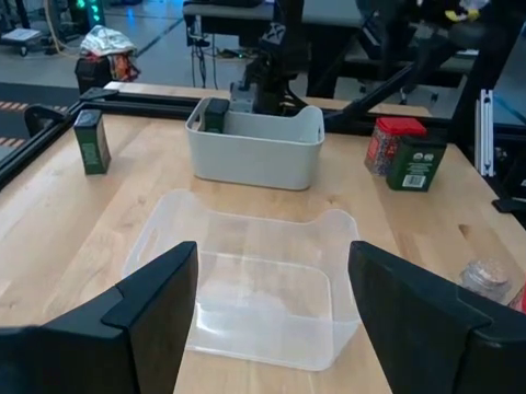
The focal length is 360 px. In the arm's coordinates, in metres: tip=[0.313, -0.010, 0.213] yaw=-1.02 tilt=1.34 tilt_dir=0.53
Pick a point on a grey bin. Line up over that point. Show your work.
Grey bin: pixel (263, 152)
Going straight down, the gripper lands: below the image
Error right in the image ≈ 0.031 m
Error up in the image ≈ 0.360 m
Image right, in the arm's axes = (cos(yaw), sin(yaw)) = (cos(-1.02), sin(-1.02)) = (0.523, -0.852)
Image up, in the arm's axes = (-sin(yaw), cos(yaw)) = (0.852, 0.523)
Move = error right × image right + error up × image up = 0.031 × (0.523, -0.852) + 0.360 × (0.852, 0.523) = (0.323, 0.162) m
New position = tip + move = (0.313, -0.010) + (0.323, 0.162) = (0.636, 0.152) m
Distance to move = √(0.323² + 0.162²) = 0.361 m
Lined up already (within 0.02 m)? 0.361 ≥ 0.02, so no
